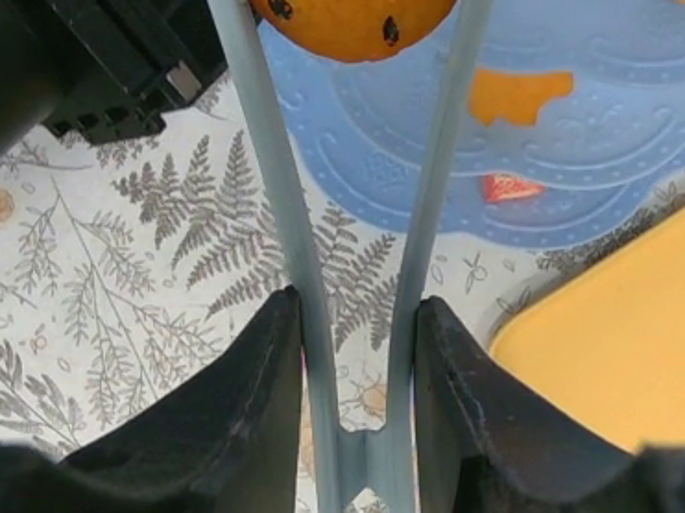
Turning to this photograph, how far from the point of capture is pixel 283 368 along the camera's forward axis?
4.39 inches

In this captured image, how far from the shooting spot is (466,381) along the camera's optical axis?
98 mm

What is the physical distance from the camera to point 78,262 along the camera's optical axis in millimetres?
409

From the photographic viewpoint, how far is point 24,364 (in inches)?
16.31

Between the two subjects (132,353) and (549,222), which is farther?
(132,353)

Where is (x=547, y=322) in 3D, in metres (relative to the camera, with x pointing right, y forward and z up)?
(0.101, 0.392, -0.032)

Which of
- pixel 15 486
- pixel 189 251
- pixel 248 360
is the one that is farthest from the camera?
pixel 189 251

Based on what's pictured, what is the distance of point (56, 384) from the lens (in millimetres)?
414

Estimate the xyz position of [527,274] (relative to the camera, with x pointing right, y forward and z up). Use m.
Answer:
(0.092, 0.395, -0.008)

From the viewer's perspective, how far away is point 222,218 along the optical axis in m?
0.402

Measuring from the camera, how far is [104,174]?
405mm

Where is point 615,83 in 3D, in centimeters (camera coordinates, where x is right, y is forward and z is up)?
(6.5, 18.7, 4.1)

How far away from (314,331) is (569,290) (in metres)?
0.271

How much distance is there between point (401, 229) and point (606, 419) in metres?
0.139

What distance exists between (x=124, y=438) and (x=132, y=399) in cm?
34.4

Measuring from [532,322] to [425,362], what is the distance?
0.940 ft

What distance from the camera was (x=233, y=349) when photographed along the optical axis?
0.112 metres

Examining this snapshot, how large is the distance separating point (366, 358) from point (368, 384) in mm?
13

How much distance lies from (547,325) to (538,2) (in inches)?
9.04

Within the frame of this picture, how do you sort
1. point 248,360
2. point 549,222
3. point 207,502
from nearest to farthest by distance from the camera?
point 207,502 < point 248,360 < point 549,222

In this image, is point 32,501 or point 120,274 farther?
point 120,274

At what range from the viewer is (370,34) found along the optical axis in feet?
0.410

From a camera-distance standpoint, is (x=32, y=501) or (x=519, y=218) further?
(x=519, y=218)
